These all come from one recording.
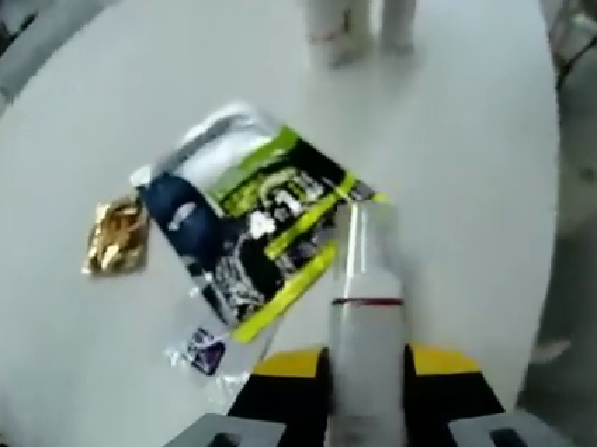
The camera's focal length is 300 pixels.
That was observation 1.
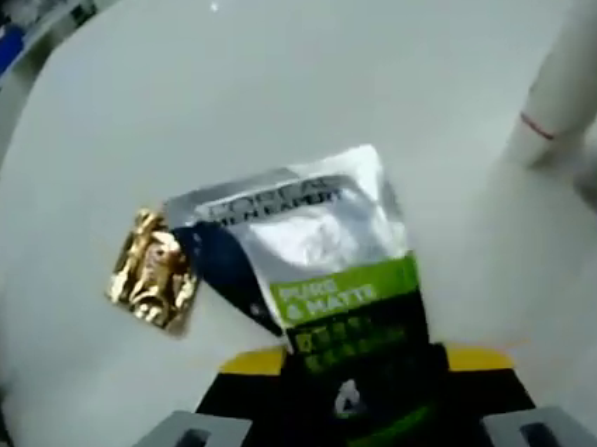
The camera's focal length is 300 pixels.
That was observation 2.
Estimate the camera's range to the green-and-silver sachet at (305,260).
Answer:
about 12.3 cm
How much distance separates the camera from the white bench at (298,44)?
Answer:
about 22.3 cm
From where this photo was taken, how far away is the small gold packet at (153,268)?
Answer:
about 15.7 cm
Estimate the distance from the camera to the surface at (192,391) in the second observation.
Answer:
about 12.7 cm
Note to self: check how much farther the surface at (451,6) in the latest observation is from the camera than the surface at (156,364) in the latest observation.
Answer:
about 9.3 cm
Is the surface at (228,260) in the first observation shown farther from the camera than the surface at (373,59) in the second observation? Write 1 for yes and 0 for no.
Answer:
0
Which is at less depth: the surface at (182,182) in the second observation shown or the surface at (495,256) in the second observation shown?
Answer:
the surface at (495,256) in the second observation shown
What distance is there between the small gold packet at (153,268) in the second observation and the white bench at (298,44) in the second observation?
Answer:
about 20.6 cm
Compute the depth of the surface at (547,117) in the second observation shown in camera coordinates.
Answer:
about 10.2 cm
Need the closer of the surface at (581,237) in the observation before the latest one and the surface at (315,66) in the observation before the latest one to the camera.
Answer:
the surface at (581,237) in the observation before the latest one
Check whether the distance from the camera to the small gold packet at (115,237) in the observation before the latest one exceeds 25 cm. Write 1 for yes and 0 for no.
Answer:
0
